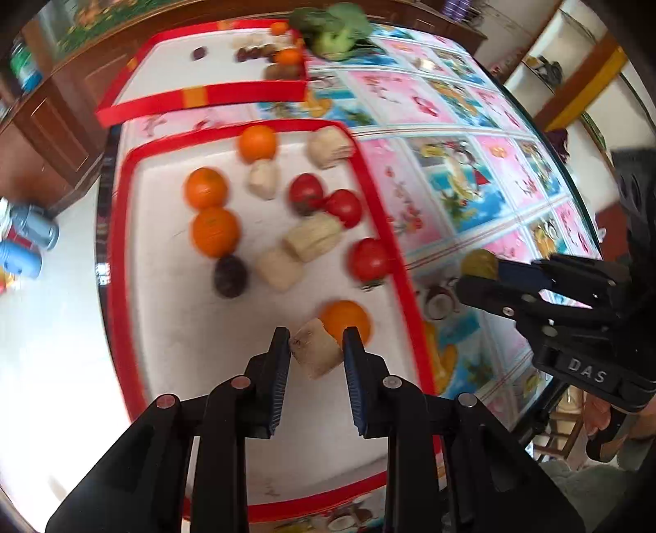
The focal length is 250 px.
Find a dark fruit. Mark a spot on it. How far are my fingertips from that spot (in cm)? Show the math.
Where the fingertips would meet: at (314, 334), depth ≈ 13.1 cm
Dark fruit: at (231, 274), depth ≈ 15.3 cm
Ahead = object depth - fingertip depth = 15.3 - 13.1 = 2.2 cm
Right of the fingertips ≈ -5.3 cm
Down from the fingertips ≈ -3.1 cm
Distance = sqrt(ahead^2 + right^2 + down^2) = sqrt(2.2^2 + (-5.3)^2 + (-3.1)^2) = 6.5 cm
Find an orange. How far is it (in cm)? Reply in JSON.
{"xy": [215, 226], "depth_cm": 15.3}
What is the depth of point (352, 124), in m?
0.247
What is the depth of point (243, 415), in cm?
6.8
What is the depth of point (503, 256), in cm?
23.1
